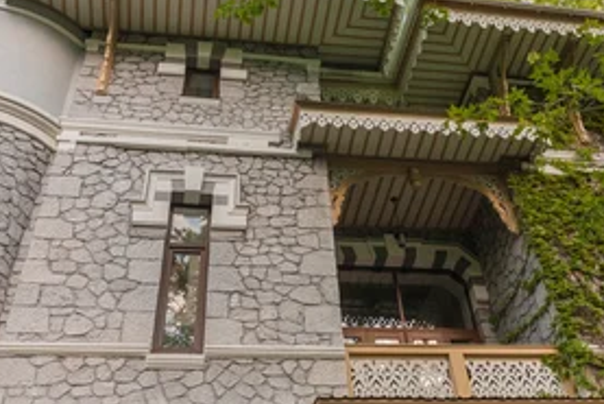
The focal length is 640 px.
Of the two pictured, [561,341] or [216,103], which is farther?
[216,103]

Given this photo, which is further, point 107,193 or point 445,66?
point 445,66

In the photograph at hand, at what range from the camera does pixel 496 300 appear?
29.2 ft

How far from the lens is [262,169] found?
8129 millimetres

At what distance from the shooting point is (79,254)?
7088 millimetres

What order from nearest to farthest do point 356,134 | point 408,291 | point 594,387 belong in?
point 594,387
point 356,134
point 408,291

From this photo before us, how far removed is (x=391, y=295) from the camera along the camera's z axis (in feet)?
31.5

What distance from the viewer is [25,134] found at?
7739mm

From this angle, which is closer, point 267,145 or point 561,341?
point 561,341

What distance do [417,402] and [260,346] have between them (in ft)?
5.54

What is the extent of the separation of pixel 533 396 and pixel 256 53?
575 cm

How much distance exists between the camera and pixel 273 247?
7489 millimetres

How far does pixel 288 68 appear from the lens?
30.2ft

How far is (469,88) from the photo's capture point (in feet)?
31.2

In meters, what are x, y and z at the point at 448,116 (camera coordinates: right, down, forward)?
(1.76, -1.03, 7.46)

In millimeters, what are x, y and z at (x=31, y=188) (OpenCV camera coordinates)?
(-3126, -183, 7565)

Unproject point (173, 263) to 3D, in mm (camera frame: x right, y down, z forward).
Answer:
(-1445, 663, 7416)

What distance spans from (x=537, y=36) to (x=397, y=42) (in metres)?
2.01

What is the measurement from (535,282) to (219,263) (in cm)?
378

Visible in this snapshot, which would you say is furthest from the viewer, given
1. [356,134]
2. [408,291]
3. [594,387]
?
[408,291]

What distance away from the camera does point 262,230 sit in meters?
7.61

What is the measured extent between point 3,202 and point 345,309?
4.80 metres

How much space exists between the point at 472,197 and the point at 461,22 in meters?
2.50
